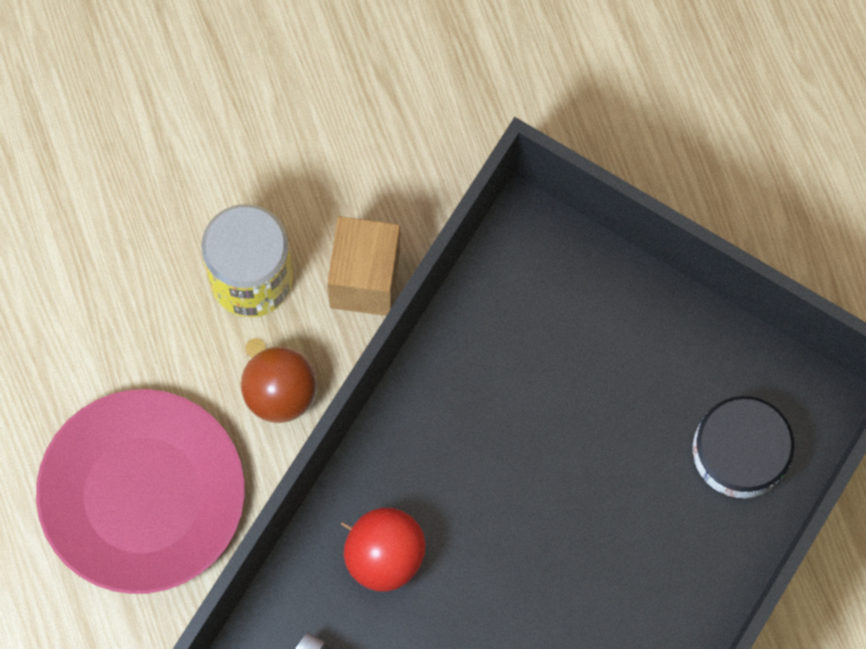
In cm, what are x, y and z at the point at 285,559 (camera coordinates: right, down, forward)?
(-12.7, 20.3, 228.6)

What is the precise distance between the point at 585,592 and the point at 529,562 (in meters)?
0.06

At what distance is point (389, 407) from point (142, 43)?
40.7 centimetres

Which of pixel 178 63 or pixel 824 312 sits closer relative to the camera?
pixel 824 312

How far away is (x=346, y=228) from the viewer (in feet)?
7.46

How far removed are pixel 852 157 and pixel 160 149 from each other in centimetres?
62.4

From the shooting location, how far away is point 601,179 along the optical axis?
2251mm

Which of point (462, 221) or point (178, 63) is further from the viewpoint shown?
point (178, 63)

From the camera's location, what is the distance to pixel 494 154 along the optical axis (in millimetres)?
2256

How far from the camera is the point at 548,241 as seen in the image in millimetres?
2359

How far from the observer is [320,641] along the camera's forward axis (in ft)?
7.32

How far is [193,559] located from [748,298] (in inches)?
20.94

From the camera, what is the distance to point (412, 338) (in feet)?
7.66

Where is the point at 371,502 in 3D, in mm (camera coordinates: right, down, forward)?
(-54, 155, 2299)

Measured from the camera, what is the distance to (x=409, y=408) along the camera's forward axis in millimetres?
2320

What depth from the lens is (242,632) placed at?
2.27m
